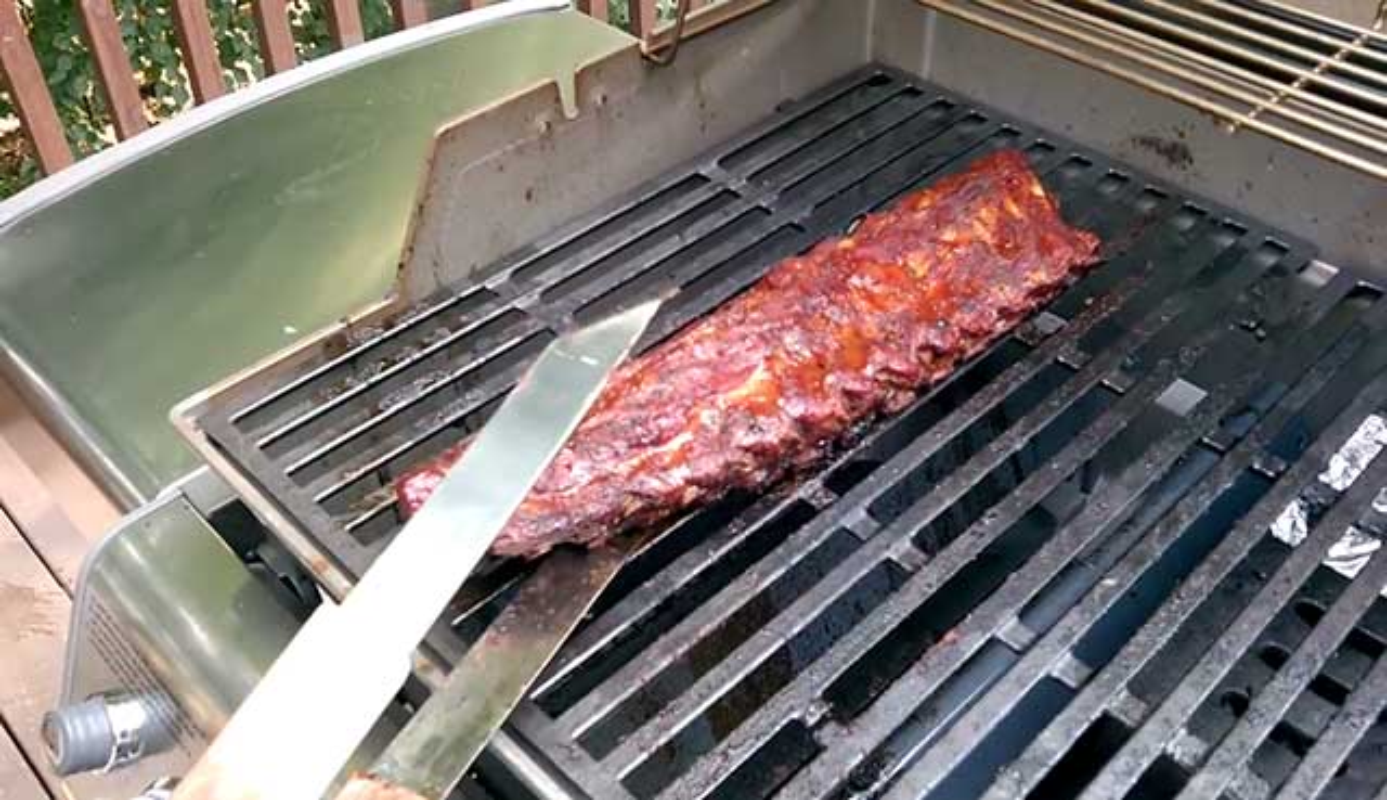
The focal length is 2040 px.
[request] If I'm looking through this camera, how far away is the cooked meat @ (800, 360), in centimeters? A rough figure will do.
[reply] 90
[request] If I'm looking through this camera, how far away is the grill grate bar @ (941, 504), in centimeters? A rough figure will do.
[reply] 85
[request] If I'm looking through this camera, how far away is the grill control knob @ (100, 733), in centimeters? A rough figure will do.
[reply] 83
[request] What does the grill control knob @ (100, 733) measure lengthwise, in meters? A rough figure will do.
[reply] 0.05
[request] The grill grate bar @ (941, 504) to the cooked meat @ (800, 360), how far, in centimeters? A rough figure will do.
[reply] 9
